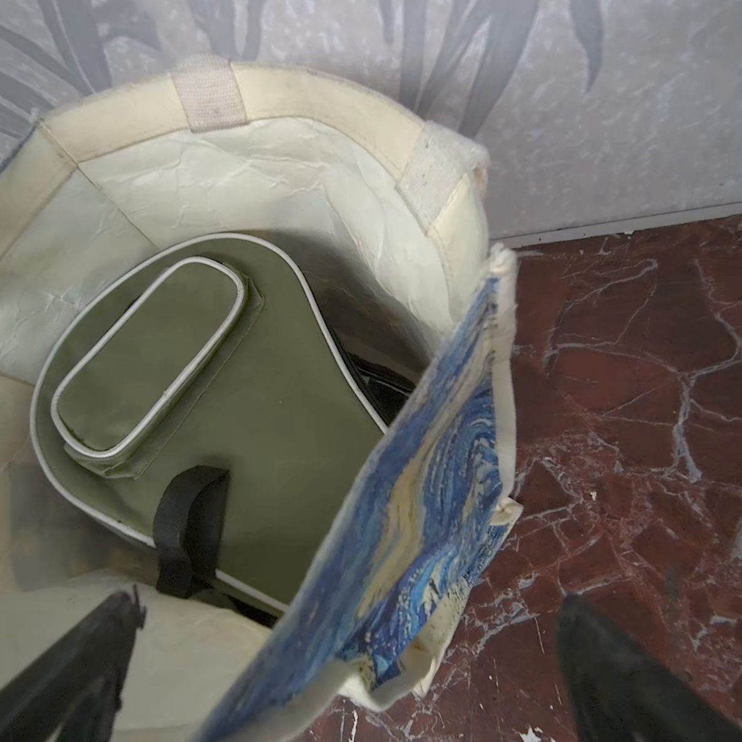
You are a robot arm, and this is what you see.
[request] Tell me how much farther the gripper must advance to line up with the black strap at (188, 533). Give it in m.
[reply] 0.101
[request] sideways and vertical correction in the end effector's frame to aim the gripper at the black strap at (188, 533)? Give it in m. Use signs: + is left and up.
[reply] [0.083, -0.083]
